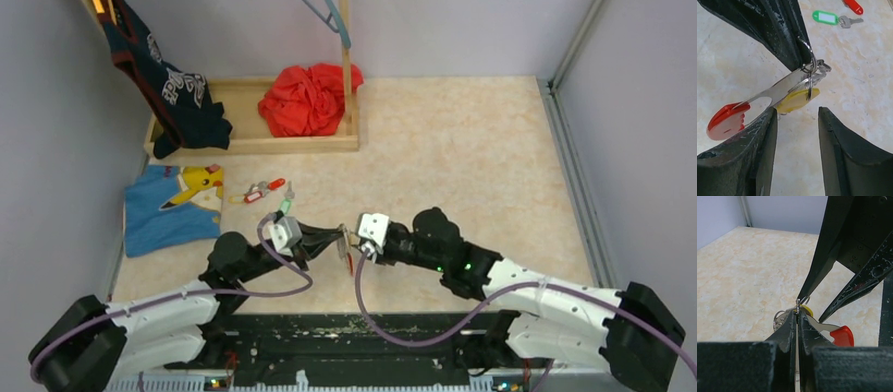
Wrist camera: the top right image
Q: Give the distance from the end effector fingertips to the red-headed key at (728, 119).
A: 4.4 centimetres
